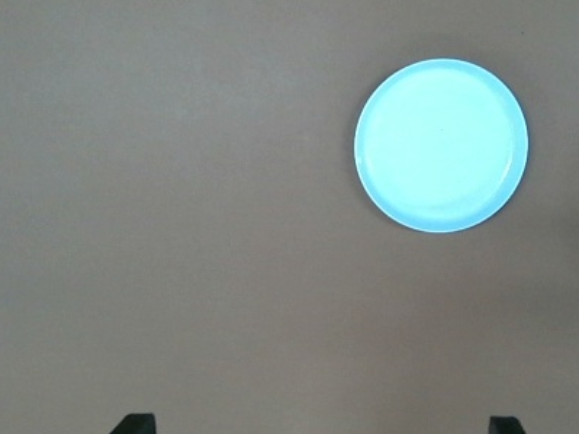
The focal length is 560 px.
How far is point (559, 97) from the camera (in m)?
0.605
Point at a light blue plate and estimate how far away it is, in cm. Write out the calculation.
Position in the image: (441, 131)
Endpoints: (354, 145), (527, 145)
Span in the image = 527 − 354 = 173 px
True span ≈ 18.5 cm
Depth = focal length × true span / span in the image = 560 × 18.5 / 173 = 59.9 cm
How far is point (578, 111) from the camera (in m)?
0.606
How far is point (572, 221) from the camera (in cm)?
62.8
